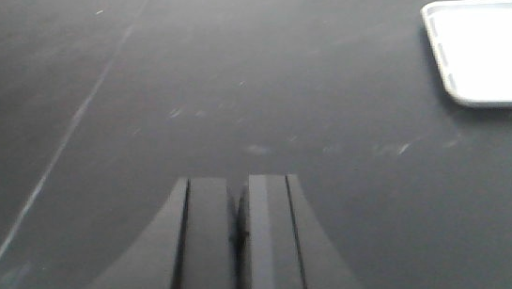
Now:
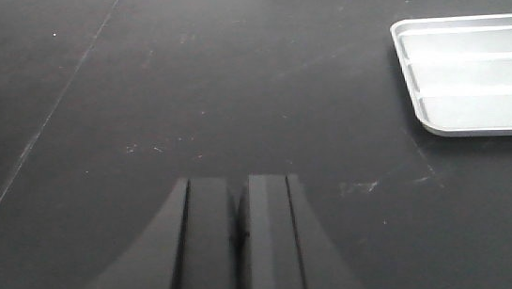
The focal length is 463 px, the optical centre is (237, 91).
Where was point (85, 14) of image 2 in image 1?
out of view
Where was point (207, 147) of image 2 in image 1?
[246, 112]
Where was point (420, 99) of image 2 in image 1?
[449, 74]
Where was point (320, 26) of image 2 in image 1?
[353, 8]
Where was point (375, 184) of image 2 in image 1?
[404, 146]
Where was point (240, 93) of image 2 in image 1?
[276, 66]
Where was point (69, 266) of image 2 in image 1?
[124, 208]
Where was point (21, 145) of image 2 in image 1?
[74, 107]
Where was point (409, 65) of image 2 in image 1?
[439, 43]
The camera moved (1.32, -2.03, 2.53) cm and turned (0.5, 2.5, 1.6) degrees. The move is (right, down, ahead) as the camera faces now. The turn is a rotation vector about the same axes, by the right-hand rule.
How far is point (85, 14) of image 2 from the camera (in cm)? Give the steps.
Match in image 1: out of view, so can't triangulate
Depth ~ 53.7 cm
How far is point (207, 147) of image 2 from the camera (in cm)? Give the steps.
Match in image 1: (246, 112)
Lens distortion: small
Corrected for the turn = (246, 112) rotated by (-0.5, -2.5, -1.6) degrees = (226, 116)
Parallax in y = 116 - 147 = -31 px
Pixels from centre = 116 - 91 = 25 px
Depth = (focal length * move down - pixels from centre * move ahead) / parallax = (463 * (-2.03) - 25 * 2.53) / (-31) = (-939.89 - 63.25) / (-31) = -1003.14 / (-31) = 32.4 cm
